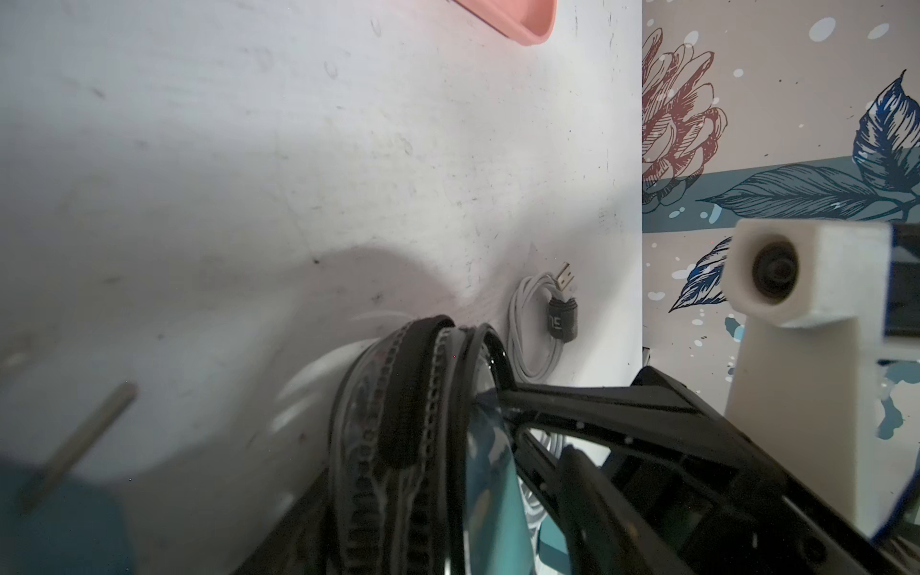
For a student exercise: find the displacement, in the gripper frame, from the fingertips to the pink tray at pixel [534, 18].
right: 4.1 centimetres, up: 12.7 centimetres, forward: 15.1 centimetres
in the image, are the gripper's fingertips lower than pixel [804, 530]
no
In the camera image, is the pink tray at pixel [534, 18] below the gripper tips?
no
